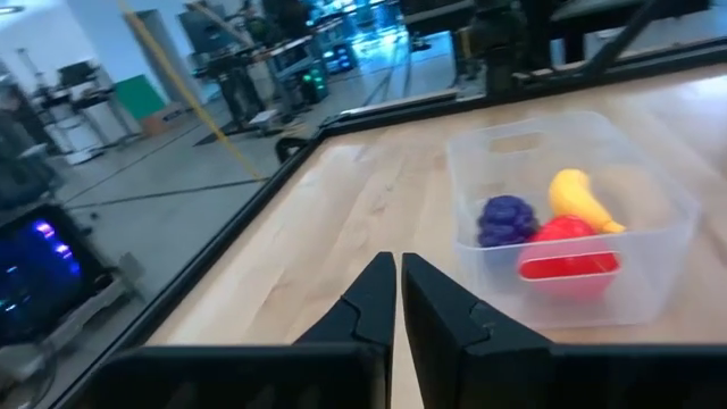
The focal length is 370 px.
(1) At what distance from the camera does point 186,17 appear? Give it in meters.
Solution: 3.497 meters from the camera.
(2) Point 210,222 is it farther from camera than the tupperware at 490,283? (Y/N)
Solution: Y.
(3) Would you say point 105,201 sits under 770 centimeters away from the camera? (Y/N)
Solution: Y.
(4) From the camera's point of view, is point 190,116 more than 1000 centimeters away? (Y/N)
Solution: N.
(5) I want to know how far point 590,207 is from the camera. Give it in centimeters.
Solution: 29.4 centimeters from the camera.
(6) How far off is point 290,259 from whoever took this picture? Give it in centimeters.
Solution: 41.4 centimeters.
